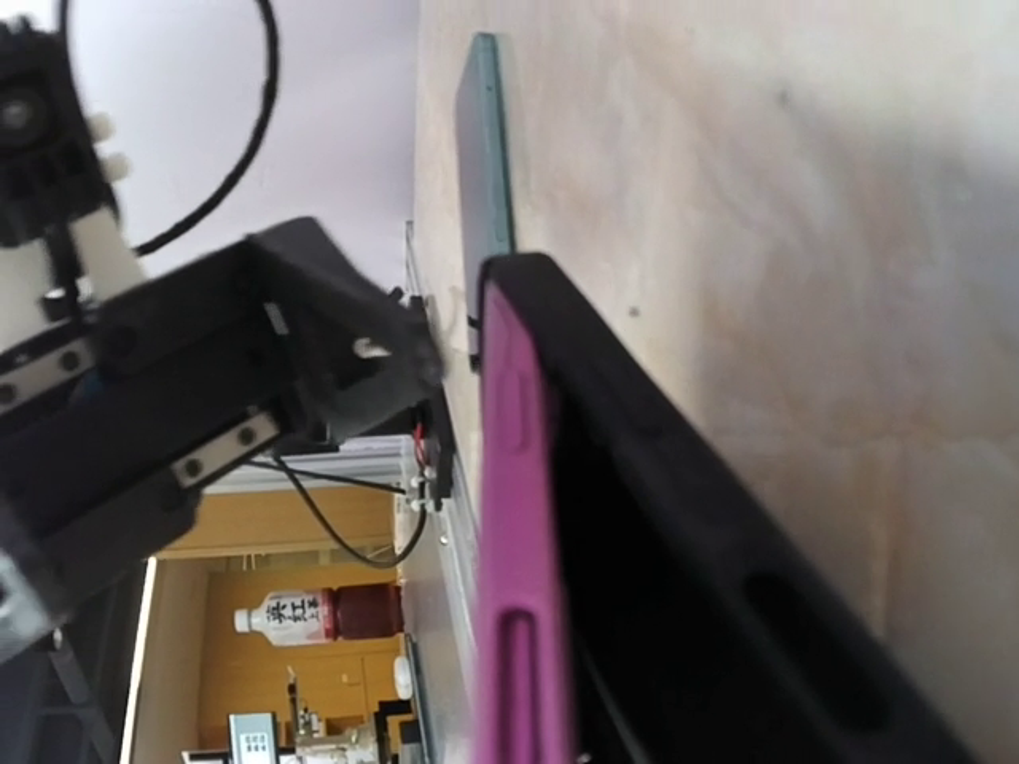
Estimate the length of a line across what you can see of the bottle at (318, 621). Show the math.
Actual span ≈ 7.5 cm
Endpoints: (316, 588), (320, 644)
Span in the image = √((320 - 316)² + (644 - 588)²) = 56 px
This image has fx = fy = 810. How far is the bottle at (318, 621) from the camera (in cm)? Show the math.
Distance = focal length × actual span / span in the image = 810 × 7.5 / 56 = 108.5 cm
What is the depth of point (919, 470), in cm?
10.0
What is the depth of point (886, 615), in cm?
10.7
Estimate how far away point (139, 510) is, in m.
0.208
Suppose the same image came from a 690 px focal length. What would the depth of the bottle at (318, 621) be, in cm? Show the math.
Distance = focal length × actual span / span in the image = 690 × 7.5 / 56 = 92.4 cm
